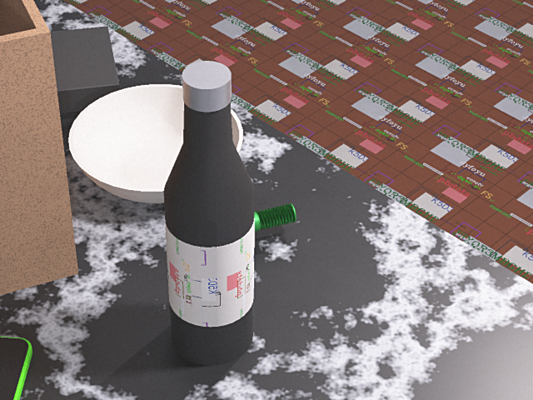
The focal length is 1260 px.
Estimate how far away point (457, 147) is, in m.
2.487
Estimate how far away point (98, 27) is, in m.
1.178
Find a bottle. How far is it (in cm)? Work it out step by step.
Position in the image: (209, 227)
Opposite edges: (165, 213), (253, 213)
Apparent span = 253 - 165 = 88 px
True span ≈ 5.8 cm
Distance from the camera = focal length × true span / apparent span = 1260 × 5.8 / 88 = 83.0 cm
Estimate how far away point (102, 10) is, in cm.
284.8
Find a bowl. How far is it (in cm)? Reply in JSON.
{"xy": [134, 140], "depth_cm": 107.9}
